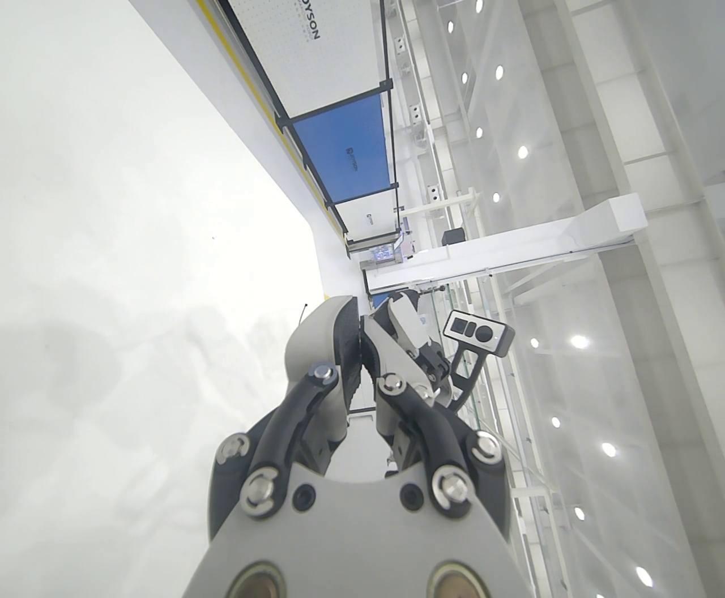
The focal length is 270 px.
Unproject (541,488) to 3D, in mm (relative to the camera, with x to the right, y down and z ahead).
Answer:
(2775, 2588, 3697)

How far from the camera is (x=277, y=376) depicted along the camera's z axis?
0.46m

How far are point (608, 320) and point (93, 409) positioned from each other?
3.57 metres

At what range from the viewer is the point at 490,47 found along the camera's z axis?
3208 millimetres

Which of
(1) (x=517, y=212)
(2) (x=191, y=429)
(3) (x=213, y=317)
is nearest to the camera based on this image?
(2) (x=191, y=429)

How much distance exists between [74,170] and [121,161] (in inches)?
1.94

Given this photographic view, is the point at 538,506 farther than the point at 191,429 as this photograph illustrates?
Yes

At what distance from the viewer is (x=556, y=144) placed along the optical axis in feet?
8.66

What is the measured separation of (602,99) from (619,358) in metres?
2.27

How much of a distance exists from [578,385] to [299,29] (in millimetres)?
4066

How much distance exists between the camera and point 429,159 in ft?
13.60

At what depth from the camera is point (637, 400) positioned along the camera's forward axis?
2300mm

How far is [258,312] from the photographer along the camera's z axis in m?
0.43

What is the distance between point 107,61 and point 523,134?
4109mm

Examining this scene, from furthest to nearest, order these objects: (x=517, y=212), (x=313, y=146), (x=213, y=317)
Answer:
(x=517, y=212) → (x=313, y=146) → (x=213, y=317)

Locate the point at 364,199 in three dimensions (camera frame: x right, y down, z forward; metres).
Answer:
(0.139, -1.140, 2.710)

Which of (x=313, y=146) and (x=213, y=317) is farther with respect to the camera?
(x=313, y=146)

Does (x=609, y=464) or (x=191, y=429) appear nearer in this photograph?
(x=191, y=429)

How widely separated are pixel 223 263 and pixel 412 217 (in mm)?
4424

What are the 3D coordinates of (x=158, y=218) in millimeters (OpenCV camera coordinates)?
(-190, -92, 257)

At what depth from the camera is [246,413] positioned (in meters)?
0.34

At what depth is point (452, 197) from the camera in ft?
14.70

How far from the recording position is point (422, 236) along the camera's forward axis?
4.39 metres
